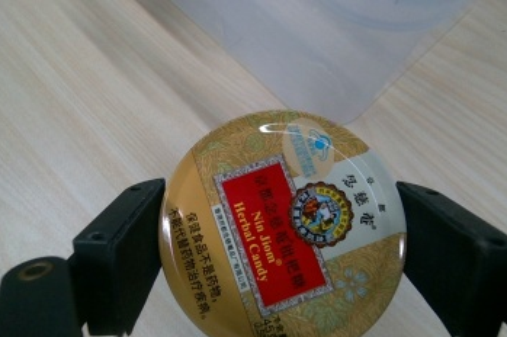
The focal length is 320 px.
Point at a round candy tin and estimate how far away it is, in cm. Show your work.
Pixel: (282, 238)
Opposite edges: (160, 228), (404, 228)
Size in the image = 404 - 160 = 244 px
Real size ≈ 5.9 cm
Depth = focal length × real size / size in the image = 320 × 5.9 / 244 = 7.7 cm
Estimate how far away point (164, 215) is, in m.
0.076
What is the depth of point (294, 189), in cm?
7.7
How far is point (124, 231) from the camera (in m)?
0.065
